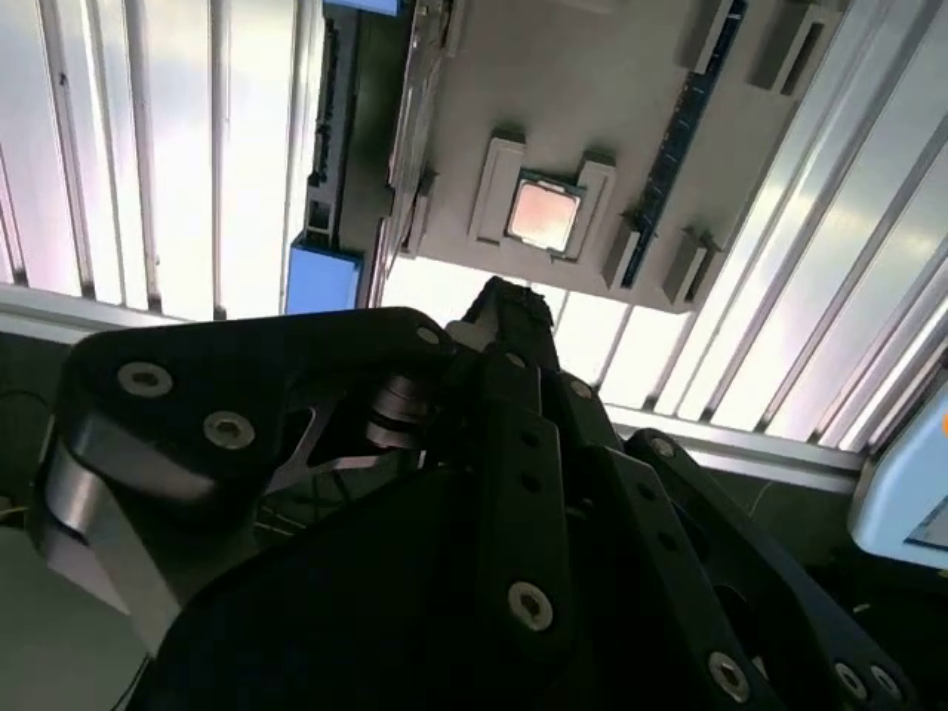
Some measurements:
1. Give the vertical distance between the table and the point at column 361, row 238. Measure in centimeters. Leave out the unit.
15.6
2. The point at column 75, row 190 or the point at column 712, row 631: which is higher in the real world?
point at column 712, row 631
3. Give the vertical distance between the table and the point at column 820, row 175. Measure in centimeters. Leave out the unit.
0.0
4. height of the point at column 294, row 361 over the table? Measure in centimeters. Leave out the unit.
24.1
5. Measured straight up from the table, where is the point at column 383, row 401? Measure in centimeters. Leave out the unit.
22.8
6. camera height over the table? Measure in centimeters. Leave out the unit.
31.5
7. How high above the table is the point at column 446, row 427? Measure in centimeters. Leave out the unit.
22.9
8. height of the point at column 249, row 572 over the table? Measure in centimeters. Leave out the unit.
27.6
